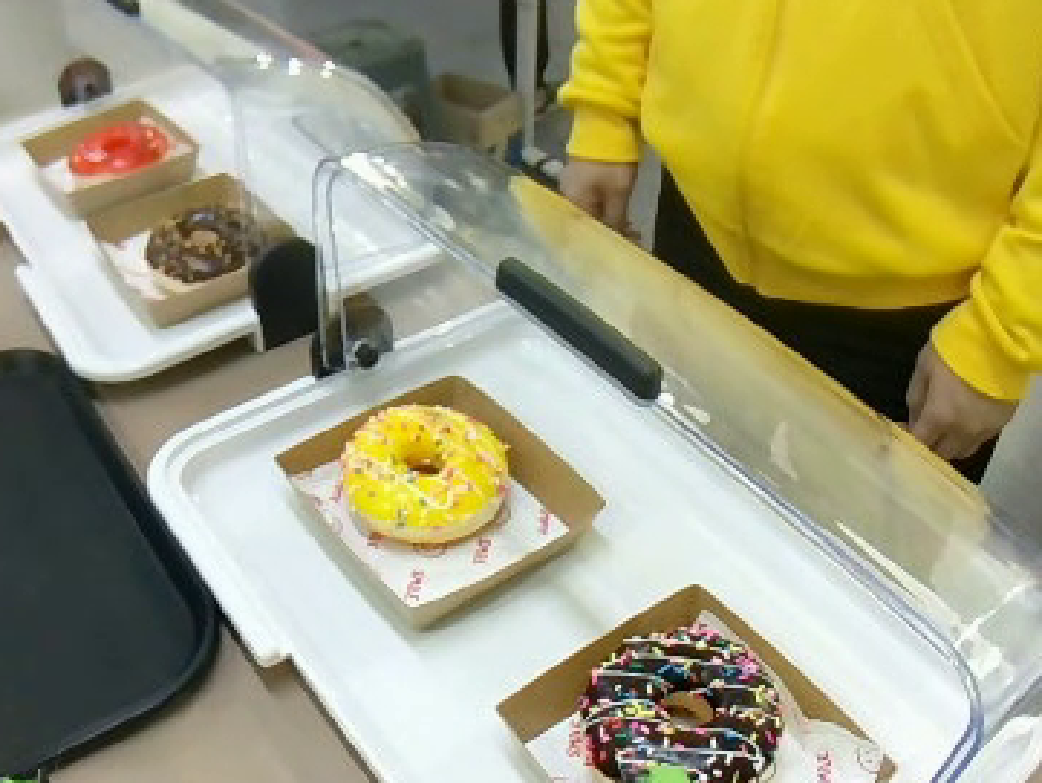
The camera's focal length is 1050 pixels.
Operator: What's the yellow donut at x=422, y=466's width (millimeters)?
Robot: roughly 88mm
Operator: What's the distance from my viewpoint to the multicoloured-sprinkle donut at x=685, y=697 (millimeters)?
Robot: roughly 450mm
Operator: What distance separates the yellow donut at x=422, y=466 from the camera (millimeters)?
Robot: roughly 584mm
